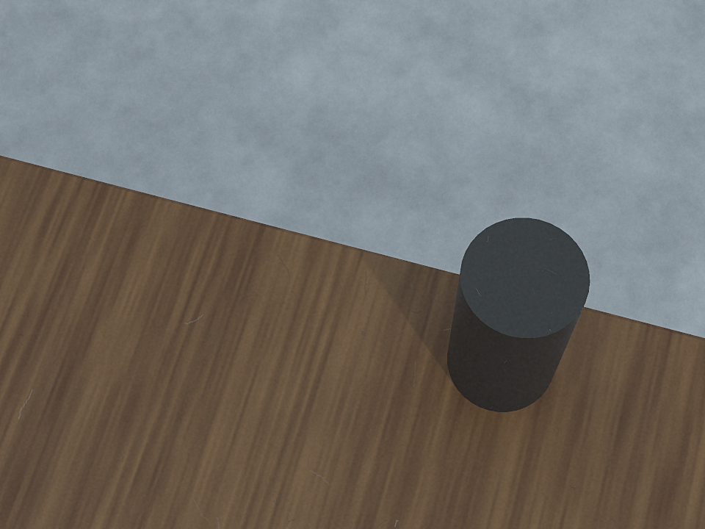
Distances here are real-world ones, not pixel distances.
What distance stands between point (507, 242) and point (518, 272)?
0.011 meters

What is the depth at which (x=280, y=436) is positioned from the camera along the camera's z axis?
479 millimetres

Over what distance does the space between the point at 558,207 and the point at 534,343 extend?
41.24 inches

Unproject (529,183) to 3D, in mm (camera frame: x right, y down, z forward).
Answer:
(202, -92, 1445)

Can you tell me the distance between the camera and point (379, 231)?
1.427m

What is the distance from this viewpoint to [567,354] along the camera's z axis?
48.9 centimetres

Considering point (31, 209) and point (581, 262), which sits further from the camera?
point (31, 209)

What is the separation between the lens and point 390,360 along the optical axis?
0.490 meters

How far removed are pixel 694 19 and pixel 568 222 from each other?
313mm

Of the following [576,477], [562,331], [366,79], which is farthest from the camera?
[366,79]

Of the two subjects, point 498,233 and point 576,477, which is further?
point 576,477

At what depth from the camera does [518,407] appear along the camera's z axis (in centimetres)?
47.7

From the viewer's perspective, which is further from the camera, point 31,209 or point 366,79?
point 366,79

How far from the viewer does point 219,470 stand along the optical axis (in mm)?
475

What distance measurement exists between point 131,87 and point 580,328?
1.094 meters

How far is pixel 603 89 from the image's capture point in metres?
1.488

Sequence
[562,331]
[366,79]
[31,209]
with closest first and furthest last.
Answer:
1. [562,331]
2. [31,209]
3. [366,79]

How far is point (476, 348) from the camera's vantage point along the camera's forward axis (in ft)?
1.401

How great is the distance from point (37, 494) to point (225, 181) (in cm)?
99.8

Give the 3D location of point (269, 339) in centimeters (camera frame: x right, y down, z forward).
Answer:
(-3.2, 2.9, 49.4)

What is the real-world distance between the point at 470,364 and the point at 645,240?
1.014m

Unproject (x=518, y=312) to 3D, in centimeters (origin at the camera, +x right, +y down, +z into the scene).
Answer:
(5.3, 1.5, 40.2)

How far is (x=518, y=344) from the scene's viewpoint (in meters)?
0.405
